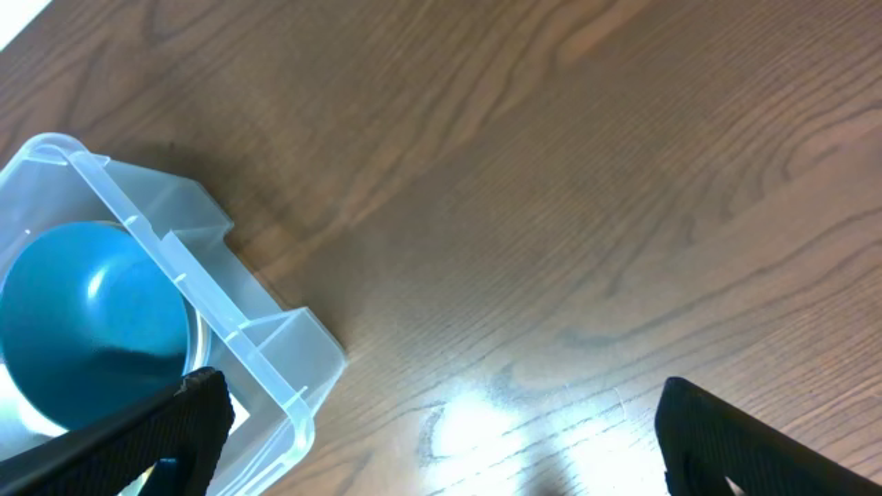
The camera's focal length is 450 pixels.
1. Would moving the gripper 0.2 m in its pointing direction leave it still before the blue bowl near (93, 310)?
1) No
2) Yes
2
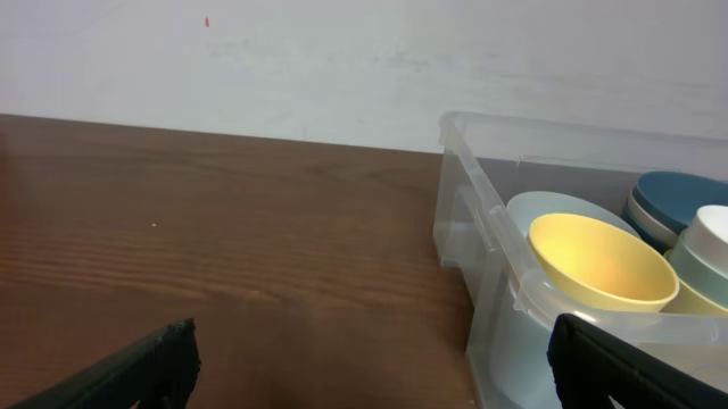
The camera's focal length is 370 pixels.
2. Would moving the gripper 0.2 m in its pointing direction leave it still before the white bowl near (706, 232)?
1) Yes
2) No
2
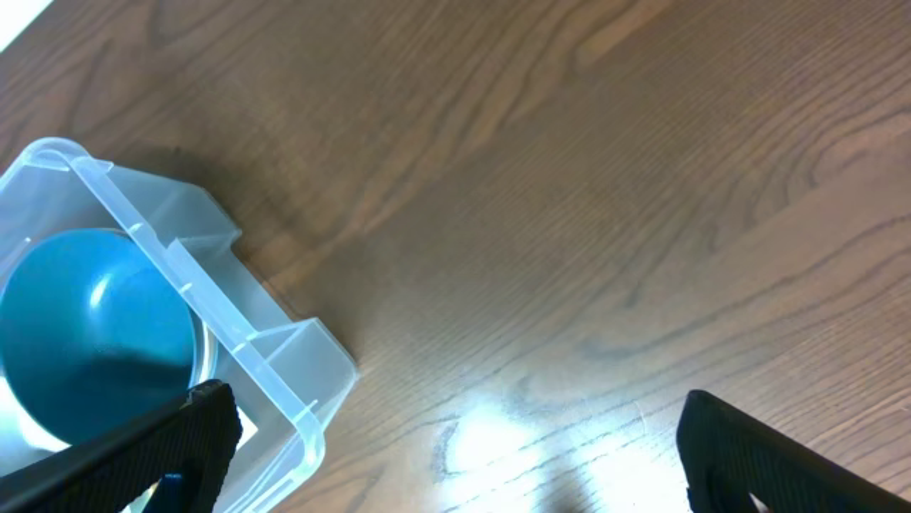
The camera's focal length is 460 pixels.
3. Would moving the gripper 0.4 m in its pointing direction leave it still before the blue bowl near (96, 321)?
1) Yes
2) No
2
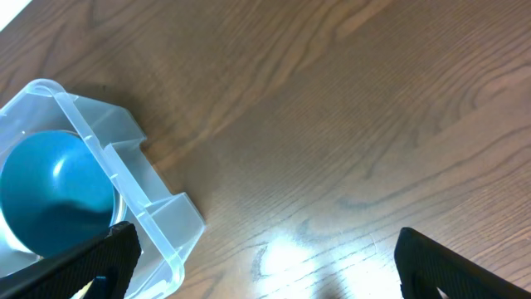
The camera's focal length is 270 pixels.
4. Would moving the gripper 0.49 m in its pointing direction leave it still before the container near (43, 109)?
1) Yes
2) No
2
